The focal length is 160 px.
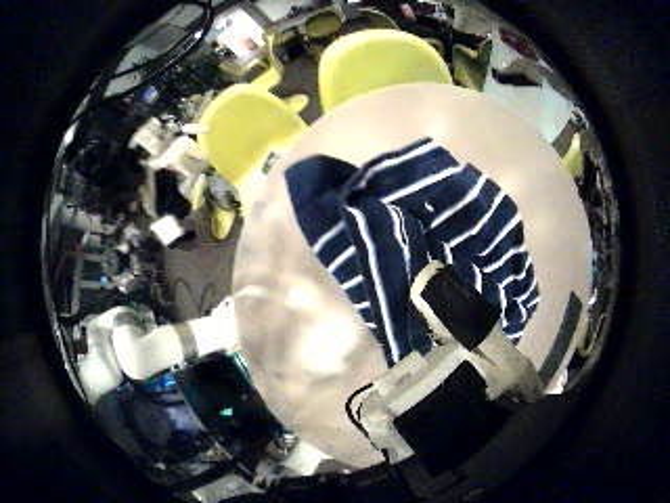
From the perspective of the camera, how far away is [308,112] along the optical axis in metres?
1.276

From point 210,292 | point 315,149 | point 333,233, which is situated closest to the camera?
point 333,233

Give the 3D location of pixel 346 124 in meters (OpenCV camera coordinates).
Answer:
(0.030, -0.221, 0.239)

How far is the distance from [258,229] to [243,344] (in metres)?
0.245

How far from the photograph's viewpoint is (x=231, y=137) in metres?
0.557

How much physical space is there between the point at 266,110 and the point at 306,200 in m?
0.691

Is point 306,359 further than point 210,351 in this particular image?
No

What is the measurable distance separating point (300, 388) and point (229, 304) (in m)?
0.283

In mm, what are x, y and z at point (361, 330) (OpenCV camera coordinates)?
(44, 115, 203)

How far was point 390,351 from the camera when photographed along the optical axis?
0.127 metres

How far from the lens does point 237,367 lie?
1.184 ft

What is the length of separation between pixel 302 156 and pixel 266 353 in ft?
1.234

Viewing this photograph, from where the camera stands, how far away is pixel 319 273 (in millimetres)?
232

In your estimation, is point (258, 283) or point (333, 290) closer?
point (333, 290)

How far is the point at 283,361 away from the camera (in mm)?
240

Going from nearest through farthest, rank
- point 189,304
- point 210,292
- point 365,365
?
point 365,365 → point 189,304 → point 210,292

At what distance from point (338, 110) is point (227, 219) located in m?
1.488

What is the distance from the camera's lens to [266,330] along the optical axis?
0.257m

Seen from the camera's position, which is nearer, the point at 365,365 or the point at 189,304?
the point at 365,365

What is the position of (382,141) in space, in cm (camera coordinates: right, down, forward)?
(8.3, -16.8, 21.4)

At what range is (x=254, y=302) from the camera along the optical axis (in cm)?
27.1

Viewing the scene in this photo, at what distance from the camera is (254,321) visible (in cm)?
26.9

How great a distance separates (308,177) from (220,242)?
1.736 metres
